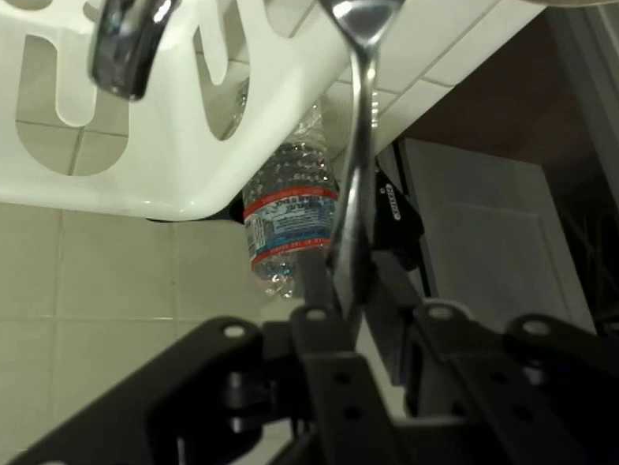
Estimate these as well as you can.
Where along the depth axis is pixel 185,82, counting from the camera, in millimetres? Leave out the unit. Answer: 340
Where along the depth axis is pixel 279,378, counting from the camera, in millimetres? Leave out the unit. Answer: 122
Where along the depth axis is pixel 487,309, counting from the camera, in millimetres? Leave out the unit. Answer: 2374
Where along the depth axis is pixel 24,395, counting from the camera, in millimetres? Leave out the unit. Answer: 477
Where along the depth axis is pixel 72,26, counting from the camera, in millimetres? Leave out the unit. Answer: 325
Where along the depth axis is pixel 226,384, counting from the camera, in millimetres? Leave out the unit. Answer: 110
